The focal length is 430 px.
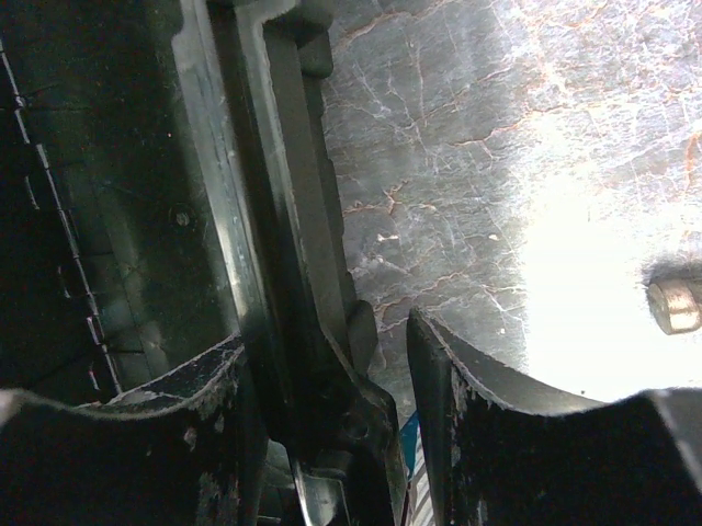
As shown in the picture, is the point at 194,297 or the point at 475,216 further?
the point at 194,297

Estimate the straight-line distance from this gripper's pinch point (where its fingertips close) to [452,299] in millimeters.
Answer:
63

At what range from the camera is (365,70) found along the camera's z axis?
0.173 meters

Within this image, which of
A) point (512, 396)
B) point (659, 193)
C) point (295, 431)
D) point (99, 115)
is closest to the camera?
point (512, 396)

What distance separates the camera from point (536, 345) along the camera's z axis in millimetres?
185

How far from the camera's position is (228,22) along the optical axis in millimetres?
75

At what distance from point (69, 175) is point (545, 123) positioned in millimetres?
232

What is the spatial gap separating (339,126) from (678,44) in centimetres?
12.2

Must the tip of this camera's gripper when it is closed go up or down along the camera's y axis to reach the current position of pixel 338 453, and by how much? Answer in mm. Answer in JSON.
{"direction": "down", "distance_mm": 25}

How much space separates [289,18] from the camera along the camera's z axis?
76 millimetres

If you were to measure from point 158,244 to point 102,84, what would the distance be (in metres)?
0.081

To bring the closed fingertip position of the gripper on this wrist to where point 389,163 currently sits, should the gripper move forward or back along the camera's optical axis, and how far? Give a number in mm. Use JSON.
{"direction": "forward", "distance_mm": 32}

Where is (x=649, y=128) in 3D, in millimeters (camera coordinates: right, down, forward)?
(107, -48, 151)

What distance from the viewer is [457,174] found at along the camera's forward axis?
17.5cm

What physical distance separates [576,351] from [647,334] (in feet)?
0.089

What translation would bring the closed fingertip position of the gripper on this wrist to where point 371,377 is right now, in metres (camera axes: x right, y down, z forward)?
(0.013, 0.038, 0.063)

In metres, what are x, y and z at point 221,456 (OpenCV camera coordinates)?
(-0.023, 0.034, 0.075)

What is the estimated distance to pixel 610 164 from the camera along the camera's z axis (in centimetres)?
15.8

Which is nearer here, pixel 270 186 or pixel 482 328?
pixel 270 186

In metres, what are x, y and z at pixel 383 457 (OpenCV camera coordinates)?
(0.008, 0.043, 0.095)

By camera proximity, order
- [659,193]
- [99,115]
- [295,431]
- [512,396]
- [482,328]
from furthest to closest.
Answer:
[99,115] → [482,328] → [659,193] → [295,431] → [512,396]

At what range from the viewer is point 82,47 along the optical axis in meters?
0.203

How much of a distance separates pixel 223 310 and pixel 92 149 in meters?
0.106

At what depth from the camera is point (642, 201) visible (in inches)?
6.22

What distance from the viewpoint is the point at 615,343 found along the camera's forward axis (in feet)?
0.576

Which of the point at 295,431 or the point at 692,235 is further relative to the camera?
the point at 692,235

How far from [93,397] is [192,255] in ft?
0.369
